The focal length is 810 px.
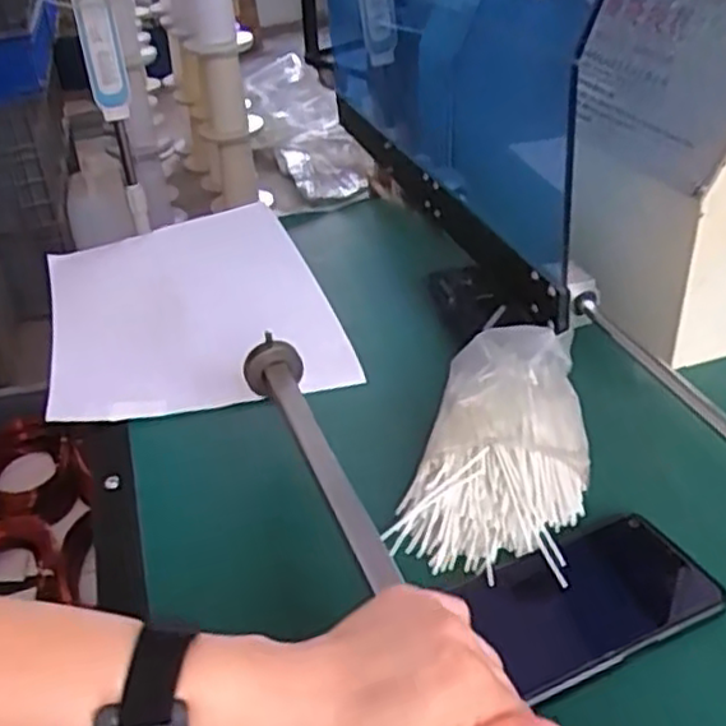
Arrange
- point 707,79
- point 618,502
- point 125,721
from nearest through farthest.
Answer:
point 125,721 → point 618,502 → point 707,79

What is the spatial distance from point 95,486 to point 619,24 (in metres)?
0.77

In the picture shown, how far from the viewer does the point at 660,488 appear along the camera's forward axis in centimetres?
51.8

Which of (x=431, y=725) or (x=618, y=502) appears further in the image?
(x=618, y=502)

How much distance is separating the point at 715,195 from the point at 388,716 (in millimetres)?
421

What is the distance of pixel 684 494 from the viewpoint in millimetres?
512

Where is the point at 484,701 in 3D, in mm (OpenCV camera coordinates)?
(46, 130, 320)

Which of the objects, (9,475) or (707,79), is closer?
(707,79)

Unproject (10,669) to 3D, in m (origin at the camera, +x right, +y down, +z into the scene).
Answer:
(-0.136, 0.118, 0.305)

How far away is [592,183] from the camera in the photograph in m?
0.69

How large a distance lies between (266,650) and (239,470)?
1.024 feet

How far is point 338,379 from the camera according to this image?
0.64m

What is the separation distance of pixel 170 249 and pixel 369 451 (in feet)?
1.18

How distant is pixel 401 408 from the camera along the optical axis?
1013 millimetres

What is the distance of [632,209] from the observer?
63.3cm

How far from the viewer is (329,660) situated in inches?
13.31

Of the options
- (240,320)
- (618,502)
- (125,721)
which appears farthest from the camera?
(240,320)

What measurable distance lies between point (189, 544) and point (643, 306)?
404 mm

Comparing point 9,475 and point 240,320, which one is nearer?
point 240,320

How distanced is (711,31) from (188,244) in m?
0.54

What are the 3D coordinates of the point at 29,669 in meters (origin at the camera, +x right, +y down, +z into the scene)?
(-0.129, 0.118, 0.306)

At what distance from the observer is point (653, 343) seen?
625mm

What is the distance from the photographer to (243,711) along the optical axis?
0.32m
